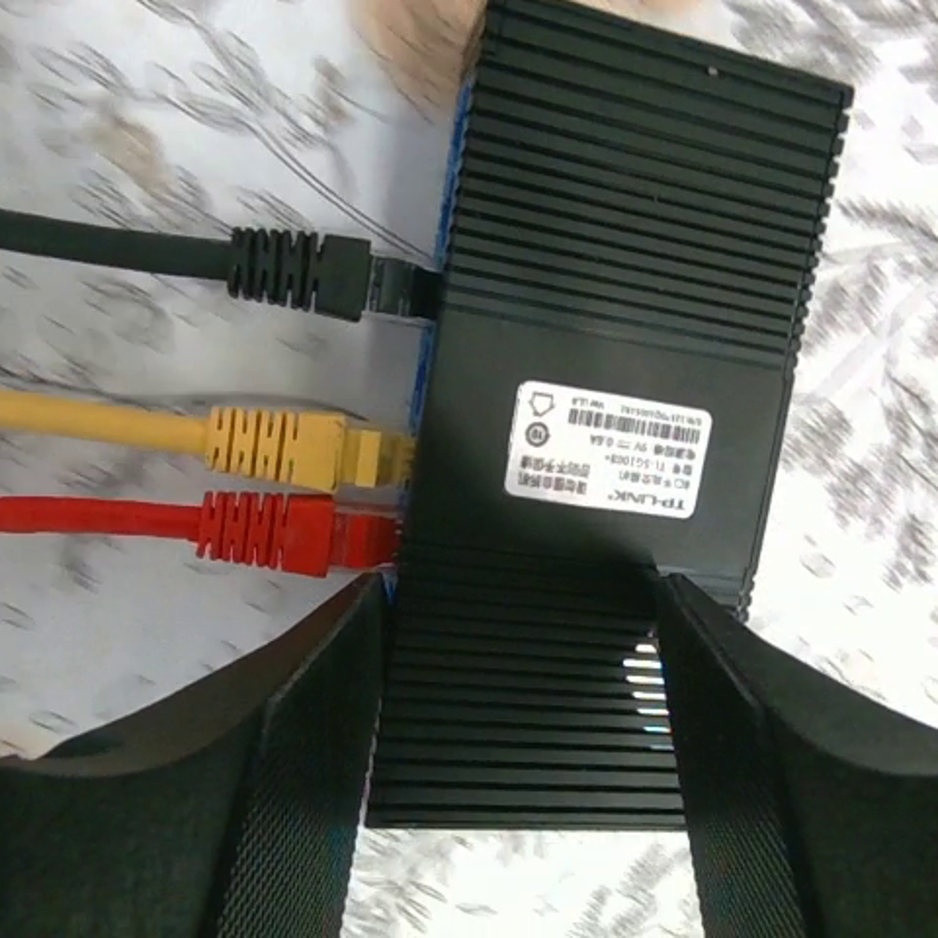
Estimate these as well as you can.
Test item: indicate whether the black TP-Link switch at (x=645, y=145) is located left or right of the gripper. My answer: right.
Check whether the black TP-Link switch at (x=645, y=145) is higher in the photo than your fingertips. Yes.
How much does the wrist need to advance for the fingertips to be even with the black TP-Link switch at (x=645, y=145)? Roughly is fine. Approx. 5cm.
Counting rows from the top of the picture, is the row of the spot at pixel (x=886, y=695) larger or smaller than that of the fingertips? The row number is larger for the spot at pixel (x=886, y=695).
